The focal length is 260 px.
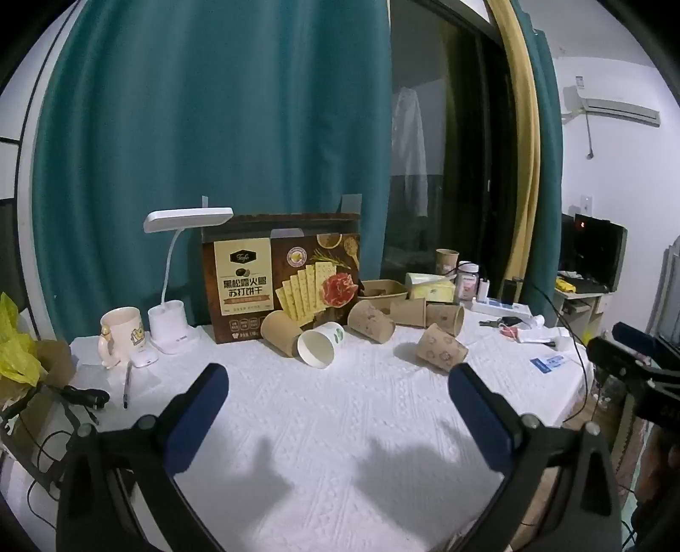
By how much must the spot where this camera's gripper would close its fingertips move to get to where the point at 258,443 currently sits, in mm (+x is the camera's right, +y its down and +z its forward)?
(-112, 184, 173)

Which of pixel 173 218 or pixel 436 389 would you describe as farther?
pixel 436 389

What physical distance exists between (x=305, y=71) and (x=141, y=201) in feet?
1.56

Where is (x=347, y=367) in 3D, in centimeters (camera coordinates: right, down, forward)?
(1.6, 15.8, 49.5)

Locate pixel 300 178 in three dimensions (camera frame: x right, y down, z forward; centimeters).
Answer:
(-10.0, -28.1, 62.8)

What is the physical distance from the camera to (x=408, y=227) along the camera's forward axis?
113.8 cm

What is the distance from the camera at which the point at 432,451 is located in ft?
0.97

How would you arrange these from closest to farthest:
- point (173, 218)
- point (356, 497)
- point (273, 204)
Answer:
1. point (356, 497)
2. point (173, 218)
3. point (273, 204)

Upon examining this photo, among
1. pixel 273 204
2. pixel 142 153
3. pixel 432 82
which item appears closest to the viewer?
pixel 142 153

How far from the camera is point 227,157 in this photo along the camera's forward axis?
1.623 ft

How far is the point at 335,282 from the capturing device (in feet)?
2.05

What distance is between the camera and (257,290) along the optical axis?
55.0 centimetres

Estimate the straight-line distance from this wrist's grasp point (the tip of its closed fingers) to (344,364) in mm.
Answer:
396

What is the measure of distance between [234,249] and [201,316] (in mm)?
263

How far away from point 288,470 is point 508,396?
405 mm

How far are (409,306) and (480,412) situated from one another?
1.933ft

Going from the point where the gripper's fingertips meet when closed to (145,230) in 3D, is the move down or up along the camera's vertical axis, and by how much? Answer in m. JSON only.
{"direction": "up", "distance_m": 0.124}

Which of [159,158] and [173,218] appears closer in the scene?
[173,218]

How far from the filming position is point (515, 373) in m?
0.45

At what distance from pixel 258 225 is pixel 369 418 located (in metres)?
0.42

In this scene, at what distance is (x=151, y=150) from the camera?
39.9cm

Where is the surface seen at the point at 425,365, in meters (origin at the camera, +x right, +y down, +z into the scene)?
(0.178, 0.161, 0.499)

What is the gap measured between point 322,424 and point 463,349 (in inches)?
11.66

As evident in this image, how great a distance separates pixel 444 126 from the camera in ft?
3.48

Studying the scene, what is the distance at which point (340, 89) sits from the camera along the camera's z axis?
46.8cm

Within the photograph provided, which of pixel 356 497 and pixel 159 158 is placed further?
pixel 159 158

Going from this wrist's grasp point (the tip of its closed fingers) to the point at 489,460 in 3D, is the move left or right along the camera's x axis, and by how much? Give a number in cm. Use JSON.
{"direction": "right", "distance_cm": 5.3}
